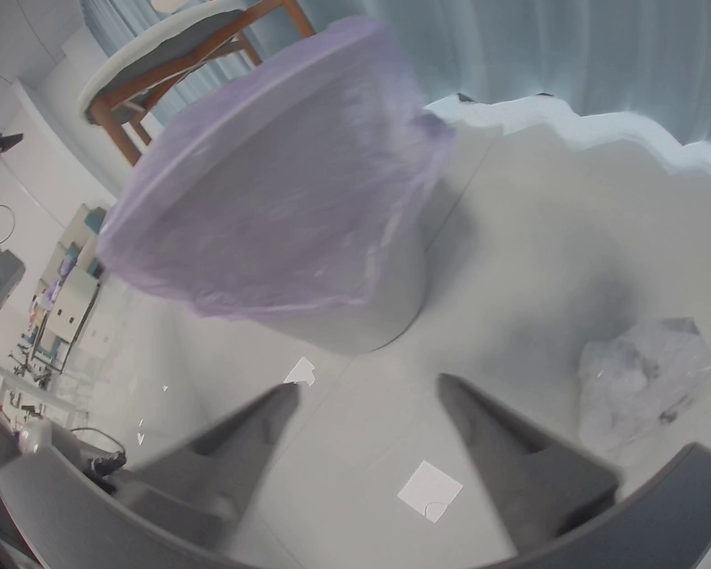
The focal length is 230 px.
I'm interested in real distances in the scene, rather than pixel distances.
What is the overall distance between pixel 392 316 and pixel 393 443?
12.5 centimetres

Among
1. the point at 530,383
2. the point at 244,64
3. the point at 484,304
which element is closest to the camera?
the point at 530,383

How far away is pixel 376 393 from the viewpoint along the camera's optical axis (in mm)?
233

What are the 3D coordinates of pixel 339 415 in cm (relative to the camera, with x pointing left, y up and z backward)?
(1.8, -14.2, -23.6)

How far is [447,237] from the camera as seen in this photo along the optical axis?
0.959 feet

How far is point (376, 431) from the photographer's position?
213 millimetres

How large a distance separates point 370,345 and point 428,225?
0.615 ft

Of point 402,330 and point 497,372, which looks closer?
point 497,372

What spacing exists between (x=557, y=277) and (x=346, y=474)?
30.1 centimetres

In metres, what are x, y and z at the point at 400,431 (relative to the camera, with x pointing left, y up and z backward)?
(-0.042, -0.142, -0.203)

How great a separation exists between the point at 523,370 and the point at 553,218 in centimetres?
19.9

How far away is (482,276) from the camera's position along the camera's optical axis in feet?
0.804

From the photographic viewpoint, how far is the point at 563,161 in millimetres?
263

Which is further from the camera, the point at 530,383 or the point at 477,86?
the point at 477,86

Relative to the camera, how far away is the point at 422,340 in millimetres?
241

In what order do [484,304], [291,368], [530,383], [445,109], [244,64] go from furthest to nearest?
[244,64] → [445,109] → [291,368] → [484,304] → [530,383]

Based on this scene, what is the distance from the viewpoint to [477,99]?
36.9cm

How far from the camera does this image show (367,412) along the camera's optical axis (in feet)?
0.742

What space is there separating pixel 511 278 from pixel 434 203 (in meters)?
0.168

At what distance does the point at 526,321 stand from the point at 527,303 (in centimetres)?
2.1

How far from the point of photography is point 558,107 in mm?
314

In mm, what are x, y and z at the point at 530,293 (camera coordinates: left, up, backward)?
(-184, -13, -209)

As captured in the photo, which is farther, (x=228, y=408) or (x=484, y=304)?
(x=228, y=408)
